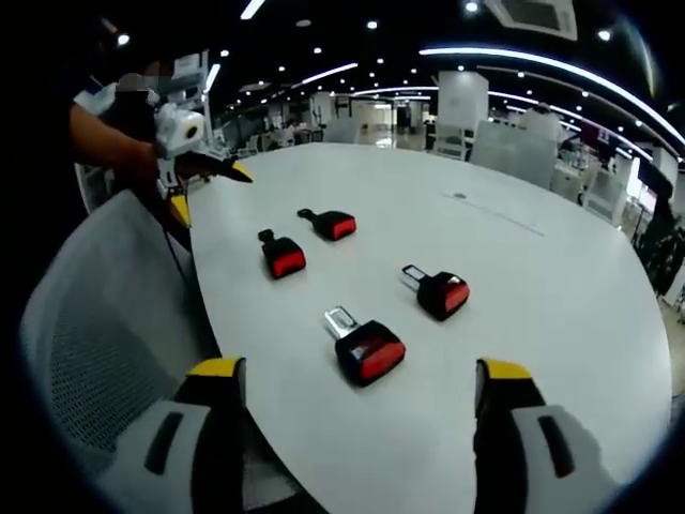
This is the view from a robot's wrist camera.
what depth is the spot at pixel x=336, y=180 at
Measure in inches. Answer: 26.7 in
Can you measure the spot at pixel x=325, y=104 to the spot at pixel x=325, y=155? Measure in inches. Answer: 232.7 in
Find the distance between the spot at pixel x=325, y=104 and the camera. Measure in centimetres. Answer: 539.6 cm
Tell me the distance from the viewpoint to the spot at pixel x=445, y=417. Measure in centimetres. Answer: 14.4 cm
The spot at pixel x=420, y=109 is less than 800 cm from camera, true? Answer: yes
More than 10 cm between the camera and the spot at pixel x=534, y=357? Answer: yes
